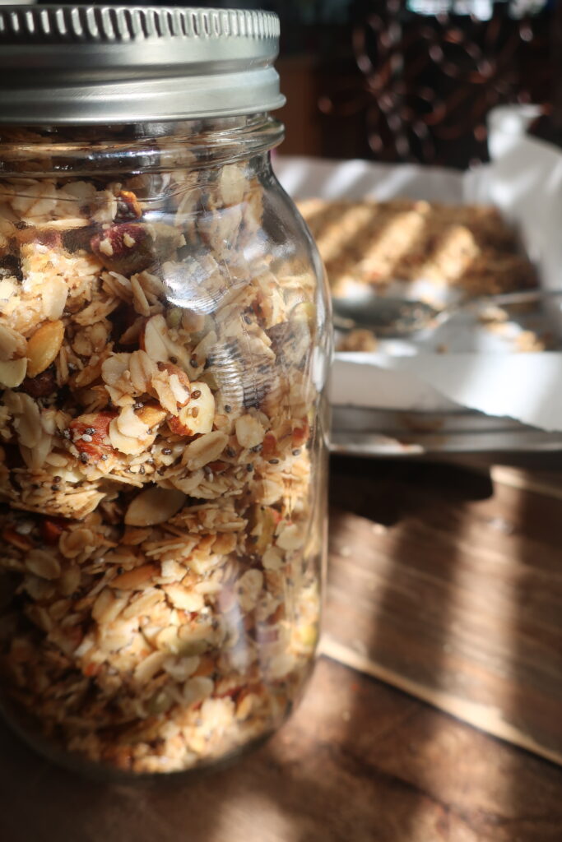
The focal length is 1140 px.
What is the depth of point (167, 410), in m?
0.275
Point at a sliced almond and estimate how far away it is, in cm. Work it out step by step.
Location: (154, 506)
Opposite edges: (125, 519), (183, 494)
Span in the image = √((183 - 125)² + (519 - 494)²) = 63 px
Real span ≈ 1.6 cm
Depth = focal length · real span / span in the image = 1140 · 1.6 / 63 = 29.0 cm
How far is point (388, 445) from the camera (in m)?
0.378
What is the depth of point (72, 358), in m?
0.272
